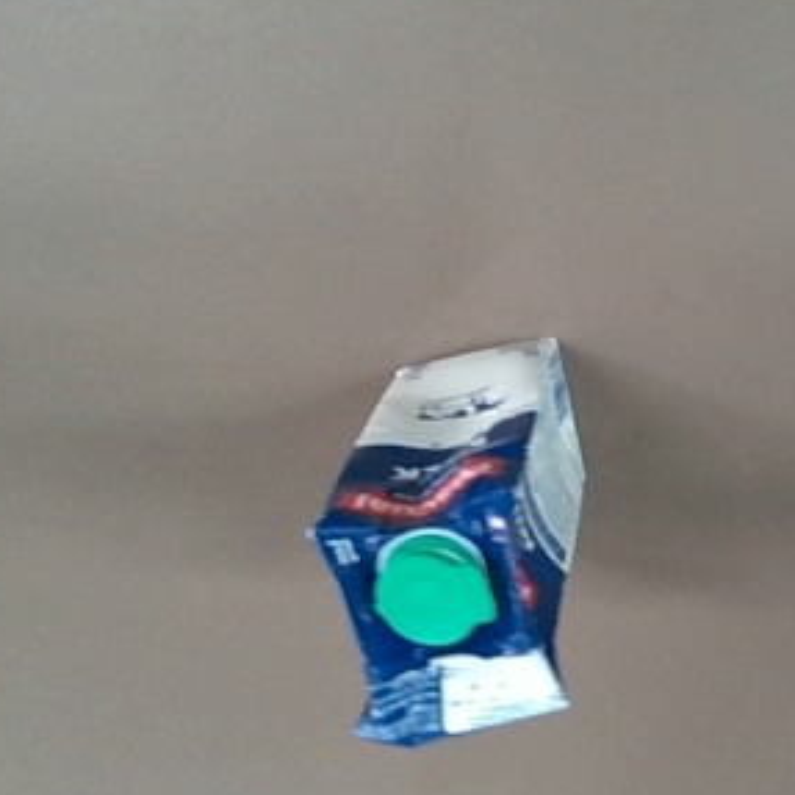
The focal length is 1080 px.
The physical width of the green cap at (436,596) comes out to 1.4 in.
